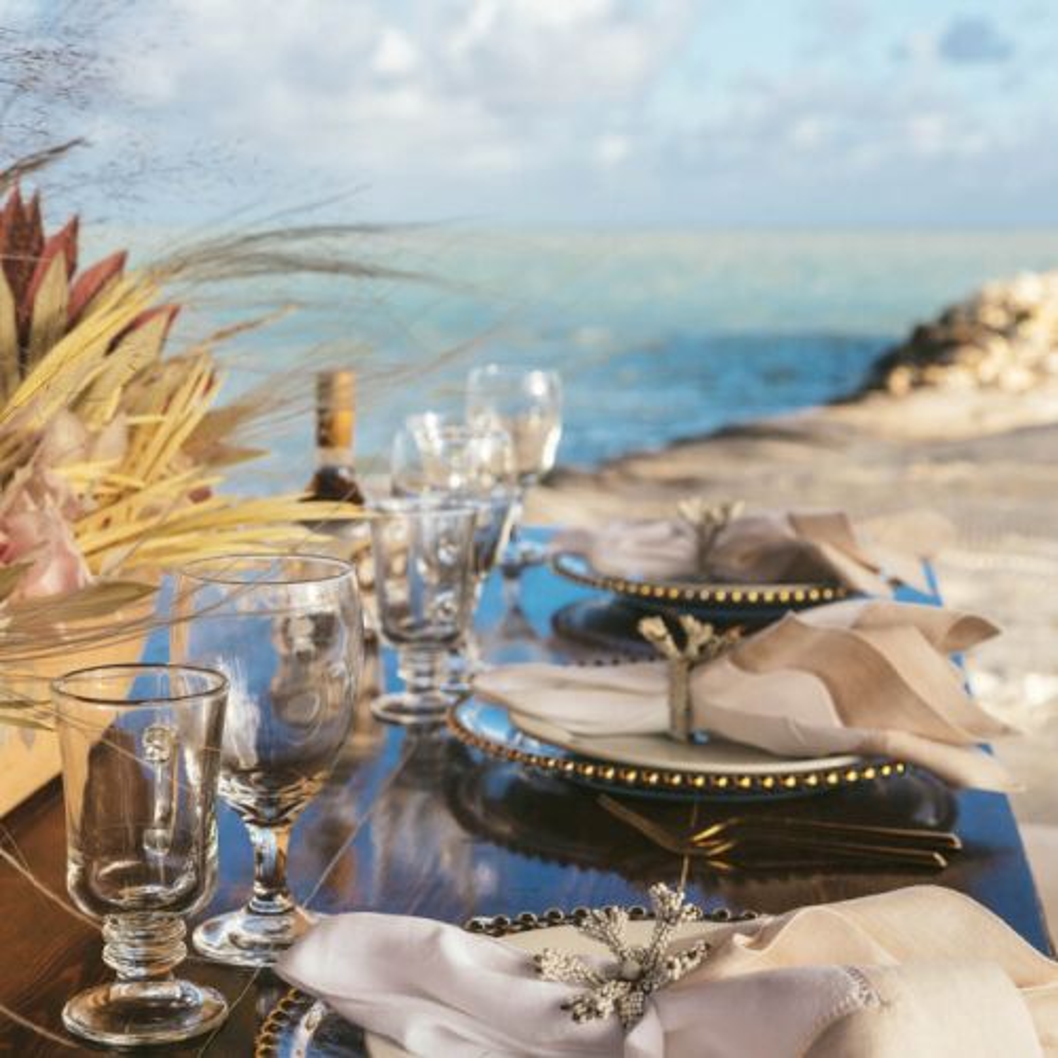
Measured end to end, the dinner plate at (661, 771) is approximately 1 foot.
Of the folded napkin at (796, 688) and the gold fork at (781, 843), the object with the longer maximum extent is the folded napkin.
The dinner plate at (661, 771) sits 6 feet from the camera.
